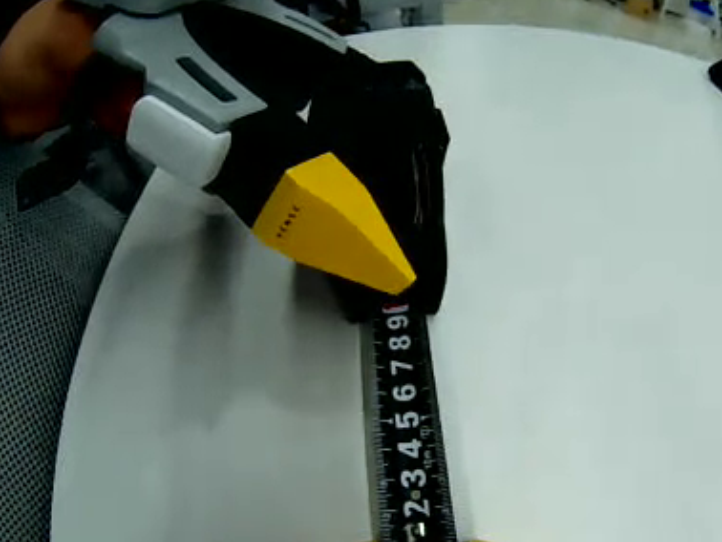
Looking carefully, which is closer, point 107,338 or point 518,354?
point 518,354

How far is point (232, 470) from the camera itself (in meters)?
0.14

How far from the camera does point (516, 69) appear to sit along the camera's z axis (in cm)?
31.6

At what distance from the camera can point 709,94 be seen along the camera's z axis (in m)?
0.28

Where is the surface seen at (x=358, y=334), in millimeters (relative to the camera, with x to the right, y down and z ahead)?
(-1, 27, 171)

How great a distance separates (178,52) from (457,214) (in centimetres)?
15.4

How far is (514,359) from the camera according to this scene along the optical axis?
0.495ft

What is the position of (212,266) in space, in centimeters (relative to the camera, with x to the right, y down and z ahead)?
(-8.3, -0.5, 21.6)

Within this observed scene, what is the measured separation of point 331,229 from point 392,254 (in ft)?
0.07

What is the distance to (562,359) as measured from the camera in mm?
147

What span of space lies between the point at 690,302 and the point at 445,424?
0.14 meters

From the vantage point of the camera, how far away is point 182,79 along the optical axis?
0.10 metres

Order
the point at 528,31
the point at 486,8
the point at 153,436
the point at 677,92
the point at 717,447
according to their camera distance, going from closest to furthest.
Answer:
the point at 717,447, the point at 153,436, the point at 677,92, the point at 528,31, the point at 486,8

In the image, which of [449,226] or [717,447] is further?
[449,226]

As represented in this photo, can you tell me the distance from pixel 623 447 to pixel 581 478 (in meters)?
0.02

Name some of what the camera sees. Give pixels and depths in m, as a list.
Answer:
- blade (409, 432): 0.112 m

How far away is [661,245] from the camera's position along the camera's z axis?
0.17 m

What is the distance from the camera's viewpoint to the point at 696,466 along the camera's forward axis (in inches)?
4.13
